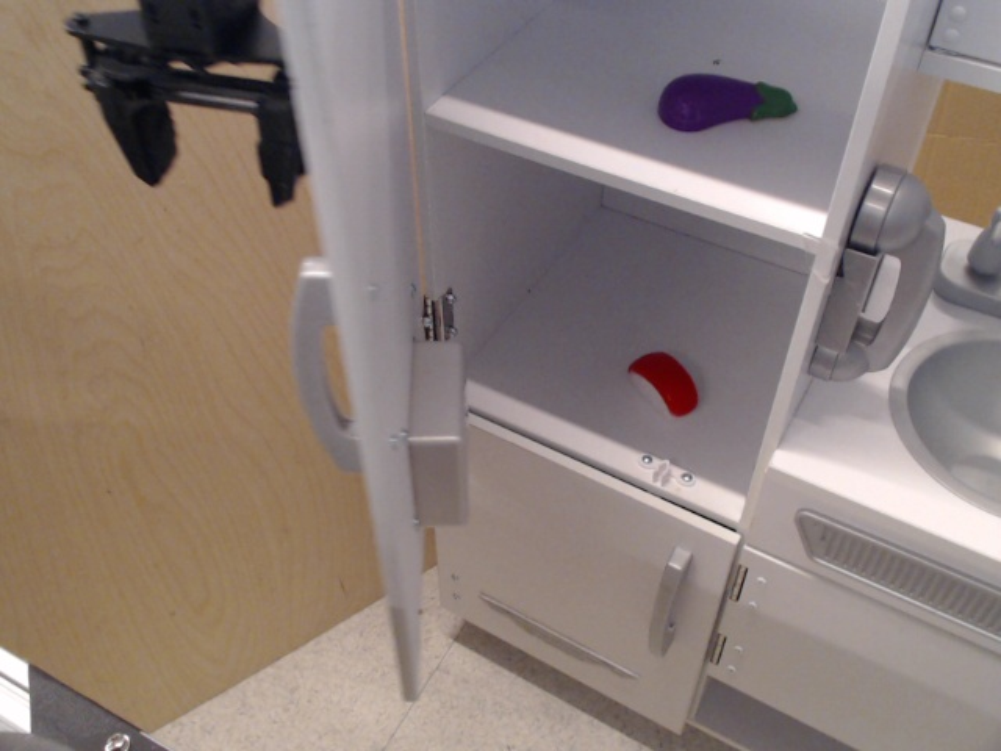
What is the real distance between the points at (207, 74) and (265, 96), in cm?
2.9
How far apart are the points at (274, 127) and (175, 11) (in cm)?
5.2
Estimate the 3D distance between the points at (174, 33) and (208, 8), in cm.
1.9
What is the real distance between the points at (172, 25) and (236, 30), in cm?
2.6
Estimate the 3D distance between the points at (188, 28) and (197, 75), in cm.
3.1
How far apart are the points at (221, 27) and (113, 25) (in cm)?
4.7
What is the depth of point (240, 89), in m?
0.37
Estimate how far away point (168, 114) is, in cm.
40.7
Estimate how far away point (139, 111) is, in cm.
38.5
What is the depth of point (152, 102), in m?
0.39
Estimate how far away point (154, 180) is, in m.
0.41
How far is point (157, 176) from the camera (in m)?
0.41
